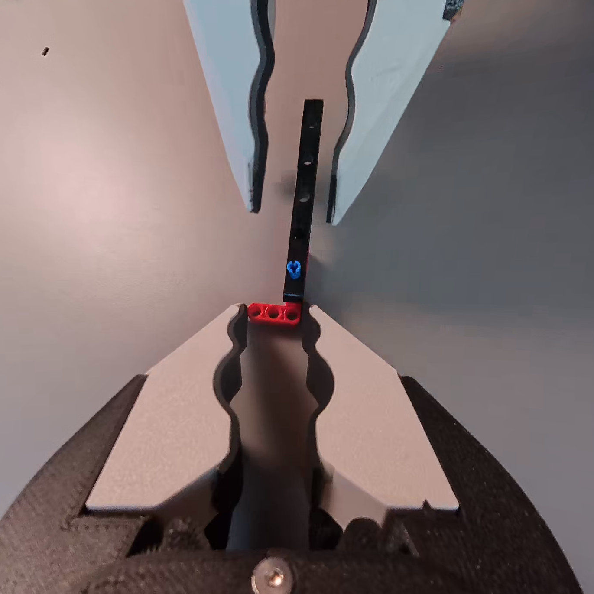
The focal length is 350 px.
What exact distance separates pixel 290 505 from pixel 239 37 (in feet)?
0.52

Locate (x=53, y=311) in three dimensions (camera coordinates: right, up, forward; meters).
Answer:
(-0.116, -0.008, 0.159)

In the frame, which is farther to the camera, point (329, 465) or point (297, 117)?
point (297, 117)

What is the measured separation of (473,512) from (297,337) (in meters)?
0.10

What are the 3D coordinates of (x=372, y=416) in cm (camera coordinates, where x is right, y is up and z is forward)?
(1.8, -2.9, 8.1)

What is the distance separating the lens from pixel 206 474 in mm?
64

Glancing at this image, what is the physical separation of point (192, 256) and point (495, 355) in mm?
142

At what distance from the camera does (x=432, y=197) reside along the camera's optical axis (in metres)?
0.18

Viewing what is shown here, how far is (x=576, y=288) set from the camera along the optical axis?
0.527 feet

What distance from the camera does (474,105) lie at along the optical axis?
0.659ft

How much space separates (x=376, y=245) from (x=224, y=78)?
91 mm

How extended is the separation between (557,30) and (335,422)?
0.26 m

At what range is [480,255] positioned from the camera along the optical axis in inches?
6.60

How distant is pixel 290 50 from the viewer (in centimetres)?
22.0

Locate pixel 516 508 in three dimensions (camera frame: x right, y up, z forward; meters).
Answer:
(0.040, -0.039, 0.062)

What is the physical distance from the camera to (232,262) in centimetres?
16.8

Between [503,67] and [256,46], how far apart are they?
161 millimetres

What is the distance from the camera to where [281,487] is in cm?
12.9

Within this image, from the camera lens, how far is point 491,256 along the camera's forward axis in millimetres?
167
